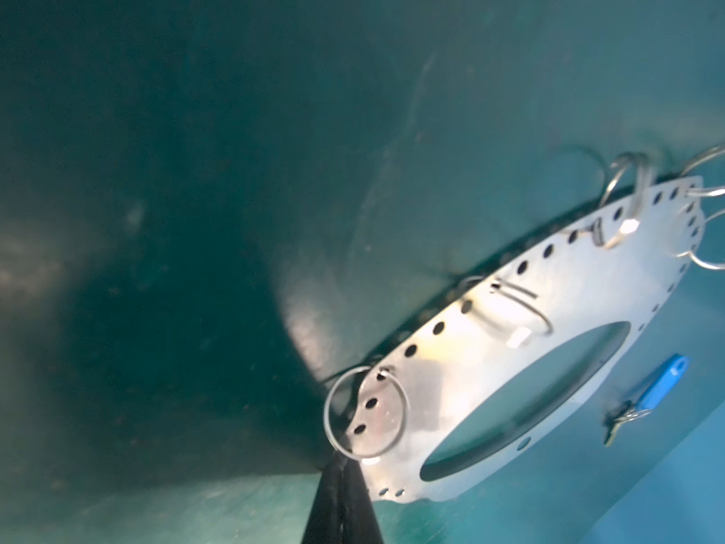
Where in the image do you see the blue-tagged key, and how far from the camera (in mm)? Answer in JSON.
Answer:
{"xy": [659, 386], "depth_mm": 220}

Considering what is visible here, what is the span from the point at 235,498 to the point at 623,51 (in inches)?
5.60

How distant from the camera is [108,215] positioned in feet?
0.140

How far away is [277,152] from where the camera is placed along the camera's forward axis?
51mm

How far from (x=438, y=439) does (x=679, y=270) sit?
0.135 m

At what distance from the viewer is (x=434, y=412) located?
10.6cm

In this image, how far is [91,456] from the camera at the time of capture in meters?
0.055

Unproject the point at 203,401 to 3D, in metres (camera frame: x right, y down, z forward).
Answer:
(-0.035, 0.027, 0.062)

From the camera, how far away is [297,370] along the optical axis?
71 millimetres

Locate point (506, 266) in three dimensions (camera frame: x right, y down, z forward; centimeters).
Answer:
(4.0, -0.1, 9.0)

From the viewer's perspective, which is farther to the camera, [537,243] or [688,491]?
[688,491]

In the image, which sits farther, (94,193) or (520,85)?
(520,85)

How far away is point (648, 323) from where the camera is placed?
0.165m

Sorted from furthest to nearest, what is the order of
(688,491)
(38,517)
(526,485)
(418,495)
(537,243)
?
(688,491), (526,485), (418,495), (537,243), (38,517)

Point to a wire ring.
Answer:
(365, 411)

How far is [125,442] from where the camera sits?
0.188ft

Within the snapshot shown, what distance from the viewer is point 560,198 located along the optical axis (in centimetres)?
9.0

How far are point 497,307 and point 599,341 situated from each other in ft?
0.302

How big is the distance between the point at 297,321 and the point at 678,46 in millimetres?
111
